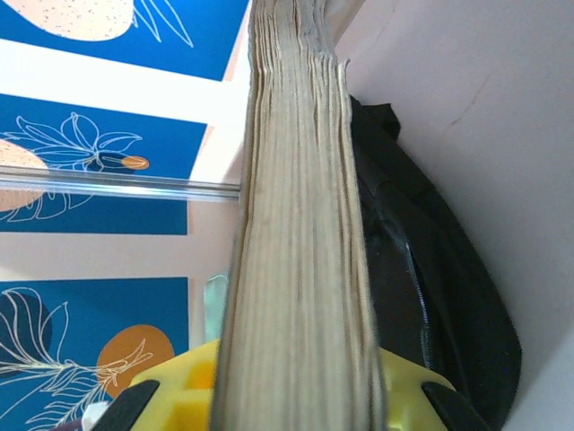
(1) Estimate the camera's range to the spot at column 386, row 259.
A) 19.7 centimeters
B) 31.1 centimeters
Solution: B
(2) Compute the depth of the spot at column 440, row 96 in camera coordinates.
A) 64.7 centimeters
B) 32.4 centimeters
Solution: B
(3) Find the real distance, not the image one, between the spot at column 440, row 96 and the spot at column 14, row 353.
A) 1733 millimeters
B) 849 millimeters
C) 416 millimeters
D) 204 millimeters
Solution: B
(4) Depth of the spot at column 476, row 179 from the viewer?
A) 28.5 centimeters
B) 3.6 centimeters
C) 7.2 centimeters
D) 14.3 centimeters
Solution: A
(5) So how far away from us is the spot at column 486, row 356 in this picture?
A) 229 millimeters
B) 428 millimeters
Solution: A
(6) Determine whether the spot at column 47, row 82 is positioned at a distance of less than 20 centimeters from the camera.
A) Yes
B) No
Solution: B
